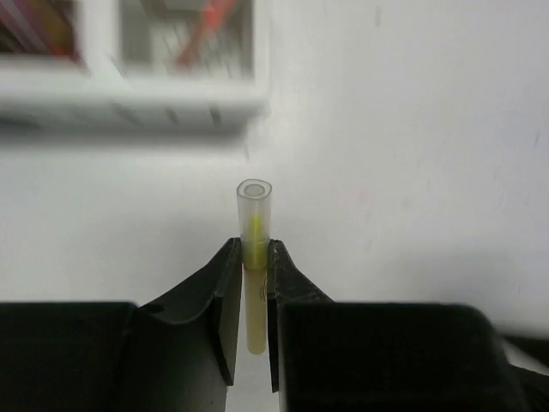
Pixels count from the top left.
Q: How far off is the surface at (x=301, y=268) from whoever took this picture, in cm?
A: The surface at (x=301, y=268) sits about 35.5 centimetres away.
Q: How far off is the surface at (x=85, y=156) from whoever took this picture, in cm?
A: The surface at (x=85, y=156) sits about 31.0 centimetres away.
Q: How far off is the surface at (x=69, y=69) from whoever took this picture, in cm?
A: The surface at (x=69, y=69) sits about 18.7 centimetres away.
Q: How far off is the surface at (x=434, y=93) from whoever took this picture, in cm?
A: The surface at (x=434, y=93) sits about 35.5 centimetres away.
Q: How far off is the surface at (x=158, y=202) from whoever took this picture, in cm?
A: The surface at (x=158, y=202) sits about 32.5 centimetres away.
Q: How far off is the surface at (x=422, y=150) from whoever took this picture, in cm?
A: The surface at (x=422, y=150) sits about 36.0 centimetres away.
